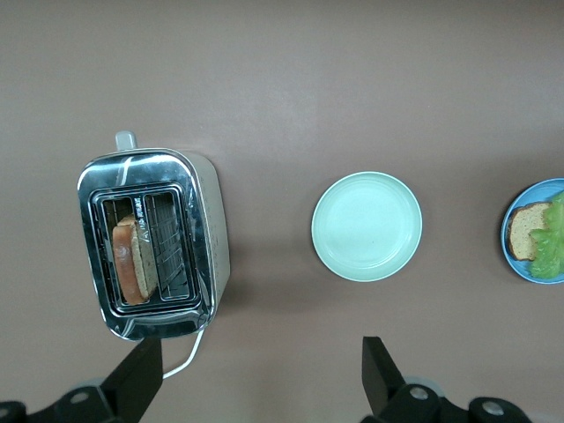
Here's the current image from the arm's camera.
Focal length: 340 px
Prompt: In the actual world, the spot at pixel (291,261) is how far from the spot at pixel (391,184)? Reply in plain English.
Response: The direct distance between the spot at pixel (291,261) and the spot at pixel (391,184) works out to 227 mm.

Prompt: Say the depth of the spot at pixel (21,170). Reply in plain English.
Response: The z-distance from the camera to the spot at pixel (21,170) is 585 mm.

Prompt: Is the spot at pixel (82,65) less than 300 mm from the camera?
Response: No

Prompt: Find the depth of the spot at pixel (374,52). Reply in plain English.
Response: From where the picture was taken, the spot at pixel (374,52) is about 581 mm away.

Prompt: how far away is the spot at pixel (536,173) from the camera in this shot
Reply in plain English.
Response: The estimated depth of the spot at pixel (536,173) from the camera is 625 mm.

